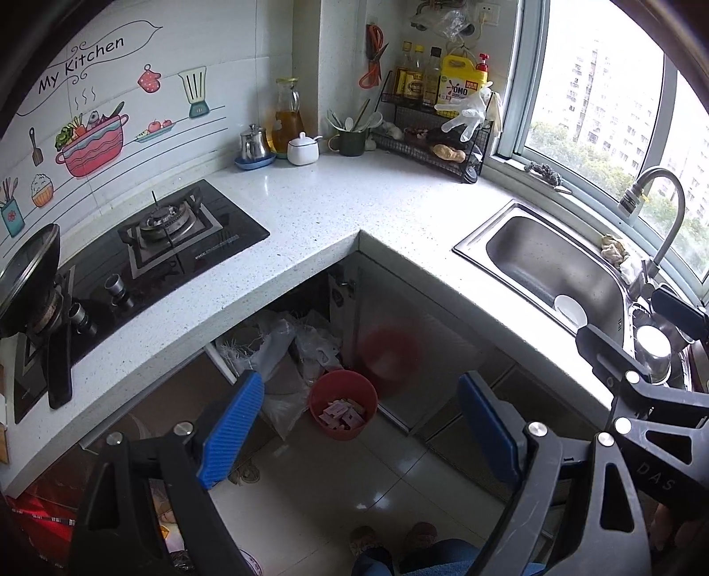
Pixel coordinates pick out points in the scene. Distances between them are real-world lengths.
Question: What's the straight distance from the spot at 282,484 over to the spot at 289,167?
Answer: 106.2 centimetres

Question: what depth is the spot at 282,484 at
Answer: 79.4 centimetres

Question: The spot at 236,365 from the spot at 196,490, distance?
Answer: 59.7 centimetres

Question: Tell me whether the spot at 236,365 is closer to the camera than the spot at 196,490.
Answer: no

Question: In terms of depth, which comes first from the camera: the spot at 222,371 or the spot at 159,387?
Answer: the spot at 159,387

